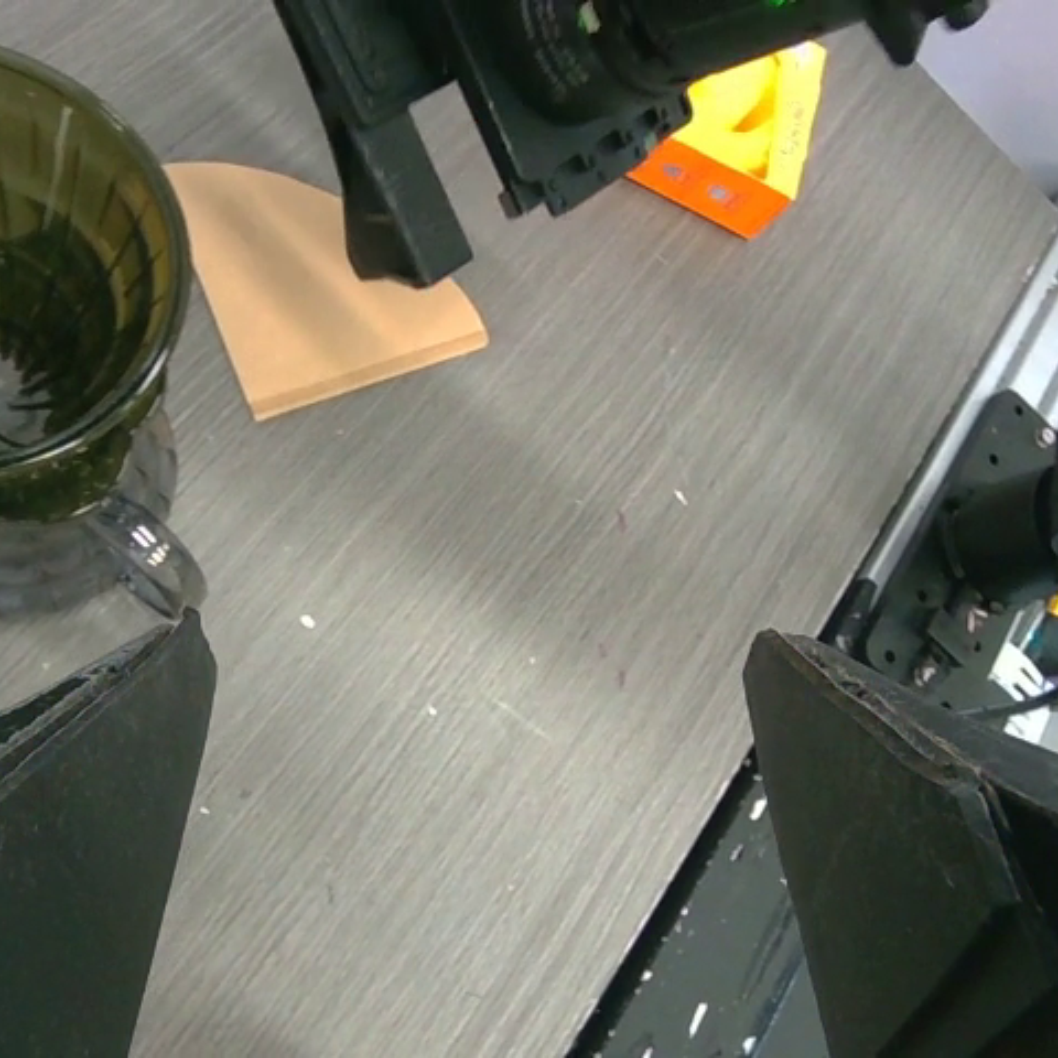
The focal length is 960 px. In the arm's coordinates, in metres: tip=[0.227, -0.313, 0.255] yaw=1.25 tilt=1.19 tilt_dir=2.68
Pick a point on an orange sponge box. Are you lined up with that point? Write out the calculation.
Orange sponge box: pixel (721, 166)
Spot straight below the gripper: (286, 749)
Offset right in the image ≈ 0.185 m
Offset up in the image ≈ 0.280 m
Image right, in the arm's axes = (cos(yaw), sin(yaw)) = (cos(1.25), sin(1.25)) = (0.315, 0.949)
Image up, in the arm's axes = (-sin(yaw), cos(yaw)) = (-0.949, 0.315)
Move = offset right × image right + offset up × image up = 0.185 × (0.315, 0.949) + 0.280 × (-0.949, 0.315) = (-0.207, 0.264) m
Target = tip + move = (0.227, -0.313) + (-0.207, 0.264) = (0.020, -0.049) m
Distance to move = √((-0.207)² + 0.264²) = 0.335 m
Lined up (within 0.02 m)? 0.335 ≥ 0.02, so no
